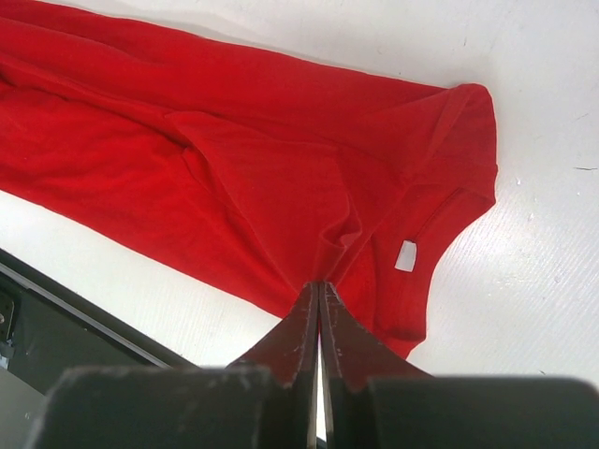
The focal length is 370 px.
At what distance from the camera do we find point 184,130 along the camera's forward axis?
1.144 feet

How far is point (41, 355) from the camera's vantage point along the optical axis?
44.9 centimetres

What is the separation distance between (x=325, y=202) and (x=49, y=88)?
1.053ft

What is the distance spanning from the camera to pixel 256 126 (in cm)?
33.9

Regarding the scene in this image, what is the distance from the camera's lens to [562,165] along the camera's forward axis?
0.28 metres

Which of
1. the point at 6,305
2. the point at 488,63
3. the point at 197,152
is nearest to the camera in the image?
the point at 488,63

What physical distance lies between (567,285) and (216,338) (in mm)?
330

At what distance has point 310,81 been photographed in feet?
1.00

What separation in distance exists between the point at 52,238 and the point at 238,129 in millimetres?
260

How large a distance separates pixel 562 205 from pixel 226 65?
11.86 inches

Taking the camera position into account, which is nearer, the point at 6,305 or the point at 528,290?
the point at 528,290

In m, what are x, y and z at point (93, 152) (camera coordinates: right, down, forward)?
(-0.220, -0.082, 0.384)

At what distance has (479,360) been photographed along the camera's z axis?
327 millimetres

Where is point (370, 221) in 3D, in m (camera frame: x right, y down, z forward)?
(0.060, -0.007, 0.316)

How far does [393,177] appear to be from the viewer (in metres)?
0.31

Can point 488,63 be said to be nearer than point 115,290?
Yes

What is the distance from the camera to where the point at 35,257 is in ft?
1.41

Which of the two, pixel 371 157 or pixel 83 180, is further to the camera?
pixel 83 180

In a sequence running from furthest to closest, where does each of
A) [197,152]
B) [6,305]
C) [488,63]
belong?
[6,305] → [197,152] → [488,63]

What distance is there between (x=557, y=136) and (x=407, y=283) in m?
0.16

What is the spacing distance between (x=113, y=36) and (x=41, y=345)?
371 millimetres

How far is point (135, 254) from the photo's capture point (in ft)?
1.29

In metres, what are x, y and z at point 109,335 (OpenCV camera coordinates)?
(-0.222, 0.123, 0.422)
